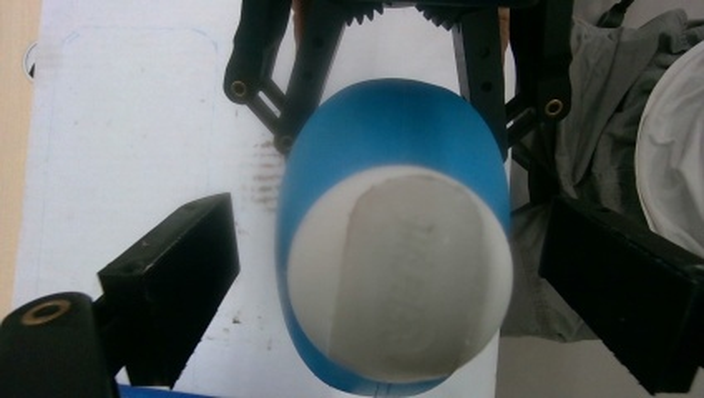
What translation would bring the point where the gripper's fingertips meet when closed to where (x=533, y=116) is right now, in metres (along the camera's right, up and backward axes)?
(0.041, 0.030, 0.014)

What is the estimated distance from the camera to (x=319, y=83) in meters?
0.099

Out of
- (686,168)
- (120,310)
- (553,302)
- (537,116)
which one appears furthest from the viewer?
(553,302)

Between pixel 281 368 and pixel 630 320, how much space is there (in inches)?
13.25

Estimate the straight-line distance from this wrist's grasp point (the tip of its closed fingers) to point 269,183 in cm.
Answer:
26.7

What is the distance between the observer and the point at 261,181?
0.364m

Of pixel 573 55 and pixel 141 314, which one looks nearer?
pixel 141 314

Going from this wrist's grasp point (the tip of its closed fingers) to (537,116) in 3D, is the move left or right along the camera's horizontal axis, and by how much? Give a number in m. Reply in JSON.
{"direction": "right", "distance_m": 0.041}

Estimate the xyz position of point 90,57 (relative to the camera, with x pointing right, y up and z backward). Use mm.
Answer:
(-281, 153, -383)

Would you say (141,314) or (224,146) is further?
(224,146)

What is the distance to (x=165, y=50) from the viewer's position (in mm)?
377

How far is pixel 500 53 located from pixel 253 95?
67 millimetres

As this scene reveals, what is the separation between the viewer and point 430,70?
1.169ft

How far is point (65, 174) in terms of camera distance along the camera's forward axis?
1.248 feet

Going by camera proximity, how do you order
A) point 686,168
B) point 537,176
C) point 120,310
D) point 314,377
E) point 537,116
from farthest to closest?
point 537,176, point 686,168, point 314,377, point 537,116, point 120,310

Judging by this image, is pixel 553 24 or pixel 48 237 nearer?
pixel 553 24

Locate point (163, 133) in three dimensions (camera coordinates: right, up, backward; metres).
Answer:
(-0.197, 0.069, -0.374)

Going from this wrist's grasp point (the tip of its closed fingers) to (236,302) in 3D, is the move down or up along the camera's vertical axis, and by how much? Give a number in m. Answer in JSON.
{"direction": "down", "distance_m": 0.096}

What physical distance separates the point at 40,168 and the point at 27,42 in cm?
15.3

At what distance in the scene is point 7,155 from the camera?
40.5 cm

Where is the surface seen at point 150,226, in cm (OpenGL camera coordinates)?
(-20.9, -2.8, -37.1)

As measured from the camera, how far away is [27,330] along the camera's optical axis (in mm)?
62

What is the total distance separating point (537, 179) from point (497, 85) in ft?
1.625

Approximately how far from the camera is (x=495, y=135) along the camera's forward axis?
101 millimetres

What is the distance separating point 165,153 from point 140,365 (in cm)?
34.0

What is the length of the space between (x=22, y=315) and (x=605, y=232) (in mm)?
122

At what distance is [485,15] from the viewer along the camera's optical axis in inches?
3.37
